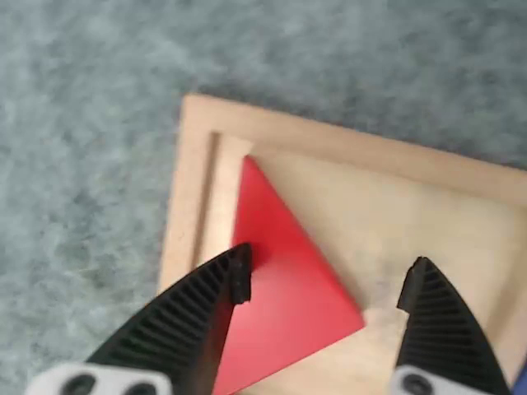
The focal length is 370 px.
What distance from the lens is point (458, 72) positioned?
4.15 inches

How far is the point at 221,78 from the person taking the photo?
116 millimetres

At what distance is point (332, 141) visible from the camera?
4.35 inches

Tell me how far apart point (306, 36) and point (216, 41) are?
2.6 cm

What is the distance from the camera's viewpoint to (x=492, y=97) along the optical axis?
10.6 cm

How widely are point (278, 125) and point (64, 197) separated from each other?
84mm

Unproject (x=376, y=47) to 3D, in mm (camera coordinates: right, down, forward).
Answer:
(33, -41, 107)

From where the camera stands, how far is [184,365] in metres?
0.08

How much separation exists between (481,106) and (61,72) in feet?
0.43

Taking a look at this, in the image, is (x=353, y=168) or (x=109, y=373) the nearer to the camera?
(x=109, y=373)

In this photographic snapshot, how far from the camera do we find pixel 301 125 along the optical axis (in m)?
0.11

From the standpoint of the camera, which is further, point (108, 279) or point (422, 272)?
point (108, 279)

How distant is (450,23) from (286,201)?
0.07 m

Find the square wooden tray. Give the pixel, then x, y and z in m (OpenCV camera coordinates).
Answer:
[191,189], at (-0.022, -0.001, 0.121)

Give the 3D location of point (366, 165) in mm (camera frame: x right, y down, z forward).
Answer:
(32, -8, 111)

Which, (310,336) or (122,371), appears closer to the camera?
(122,371)

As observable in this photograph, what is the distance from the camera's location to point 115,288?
144mm

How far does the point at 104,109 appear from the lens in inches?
4.93
